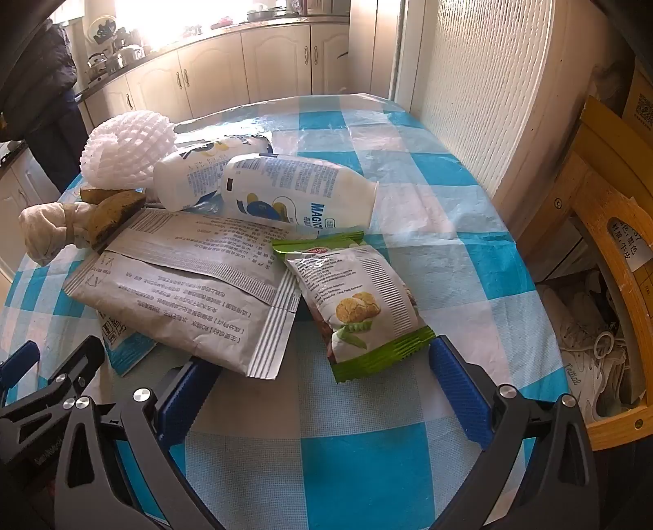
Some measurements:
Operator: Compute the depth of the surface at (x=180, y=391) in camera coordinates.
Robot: Close to 2.7 in.
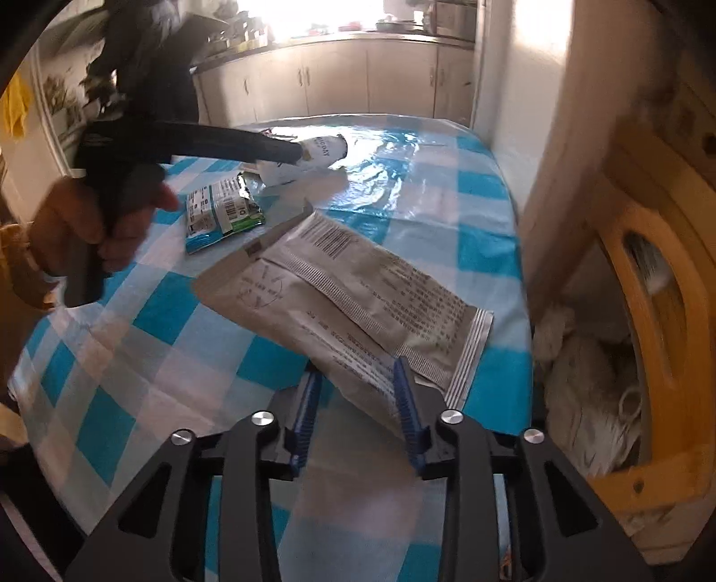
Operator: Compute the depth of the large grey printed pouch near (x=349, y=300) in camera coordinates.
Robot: Close to 5.3 in.
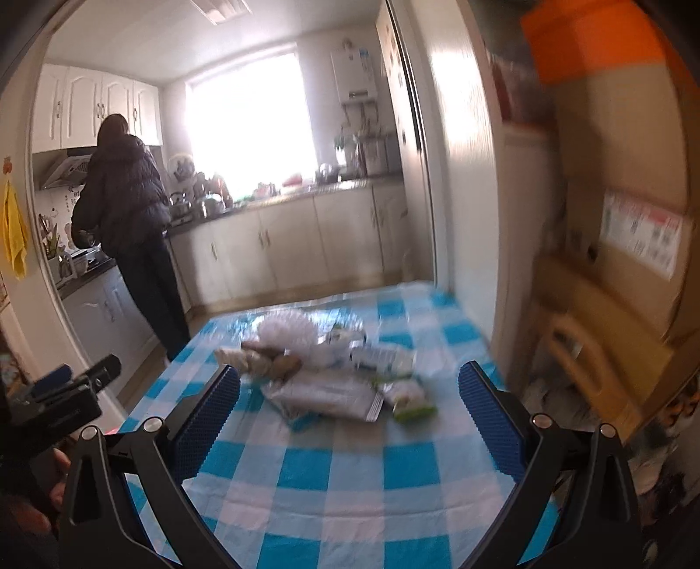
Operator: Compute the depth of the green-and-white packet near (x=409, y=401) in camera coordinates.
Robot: Close to 11.2 in.
